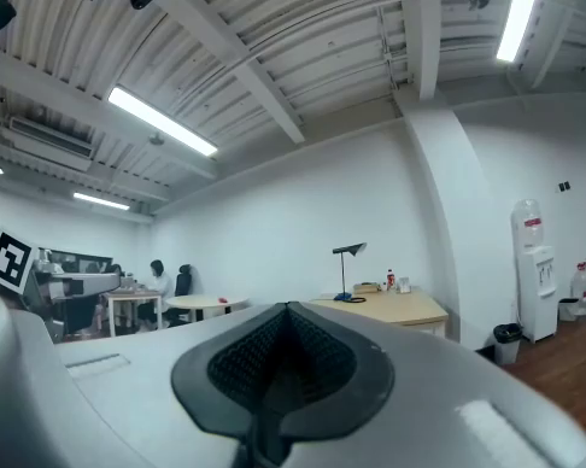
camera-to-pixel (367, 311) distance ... 1.11 m
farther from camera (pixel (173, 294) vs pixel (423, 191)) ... pixel (173, 294)
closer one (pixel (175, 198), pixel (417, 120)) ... pixel (417, 120)
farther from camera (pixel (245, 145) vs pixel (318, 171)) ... pixel (245, 145)
